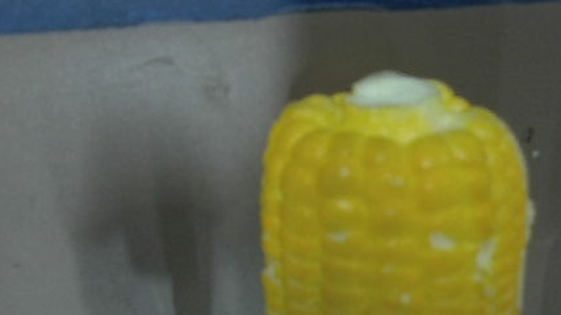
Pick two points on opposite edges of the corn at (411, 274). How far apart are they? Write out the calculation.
Physical size: about 4.7 cm
Edge pixels: (263, 274), (522, 274)
Size in pixels = 522 - 263 = 259 px
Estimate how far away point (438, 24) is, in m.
0.132
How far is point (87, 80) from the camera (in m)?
0.129
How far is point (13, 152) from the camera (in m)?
0.133
